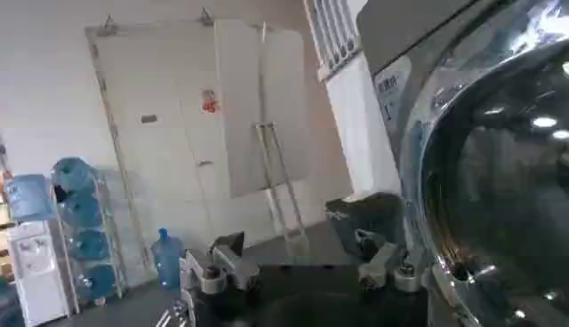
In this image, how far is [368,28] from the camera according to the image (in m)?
0.565

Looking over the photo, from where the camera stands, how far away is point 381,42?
0.542 meters
